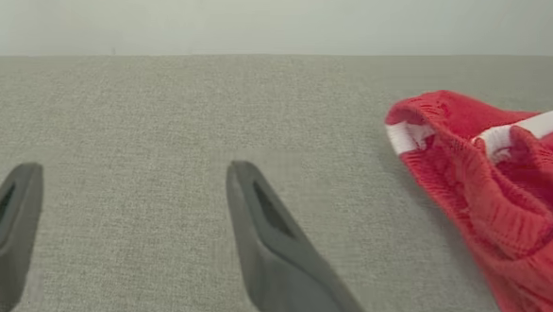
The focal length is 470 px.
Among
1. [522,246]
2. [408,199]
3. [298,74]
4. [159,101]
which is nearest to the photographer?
[522,246]

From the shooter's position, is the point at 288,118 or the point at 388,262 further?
the point at 288,118

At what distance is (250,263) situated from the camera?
9.1 cm

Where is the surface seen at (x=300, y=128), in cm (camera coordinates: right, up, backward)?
(1.5, 1.9, -32.6)

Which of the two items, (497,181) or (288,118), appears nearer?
(497,181)

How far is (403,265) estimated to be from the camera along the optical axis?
24.7 centimetres

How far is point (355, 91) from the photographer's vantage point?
375 mm

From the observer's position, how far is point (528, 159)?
257 millimetres

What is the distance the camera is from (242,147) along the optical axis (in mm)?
301

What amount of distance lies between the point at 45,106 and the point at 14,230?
27.7cm

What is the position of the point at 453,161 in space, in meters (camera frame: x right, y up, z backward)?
(0.085, -0.002, -0.263)

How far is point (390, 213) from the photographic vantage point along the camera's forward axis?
0.27m

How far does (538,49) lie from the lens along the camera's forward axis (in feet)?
2.02

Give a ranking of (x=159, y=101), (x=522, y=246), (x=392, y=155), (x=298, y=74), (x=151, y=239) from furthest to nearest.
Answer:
(x=298, y=74) > (x=159, y=101) > (x=392, y=155) > (x=151, y=239) > (x=522, y=246)

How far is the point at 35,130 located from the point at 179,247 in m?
0.15

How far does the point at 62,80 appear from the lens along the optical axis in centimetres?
35.9

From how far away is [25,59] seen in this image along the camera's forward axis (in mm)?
401

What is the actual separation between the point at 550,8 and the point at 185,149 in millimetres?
483

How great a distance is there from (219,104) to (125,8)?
0.28 meters

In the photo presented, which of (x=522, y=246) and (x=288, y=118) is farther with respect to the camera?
(x=288, y=118)

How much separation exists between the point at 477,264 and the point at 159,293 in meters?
0.15

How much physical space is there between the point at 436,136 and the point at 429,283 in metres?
0.08

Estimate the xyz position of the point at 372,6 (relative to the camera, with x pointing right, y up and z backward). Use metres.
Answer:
(0.106, 0.172, -0.569)
